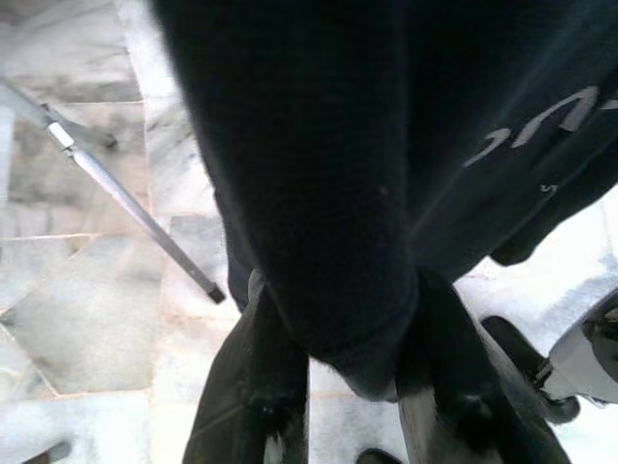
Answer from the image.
What's the 3D distance point x=589, y=390 to point x=341, y=364? -> 509mm
Find the distance between point x=201, y=321 and the camera. -> 752mm
Looking at this photo, is point x=589, y=390 or point x=125, y=314 farther from where the picture was taken? -> point x=125, y=314
So how far away from us is point x=341, y=364 in this picture? -> 67mm
How far apart, point to point, are point x=216, y=288 and point x=125, y=314? -> 192mm
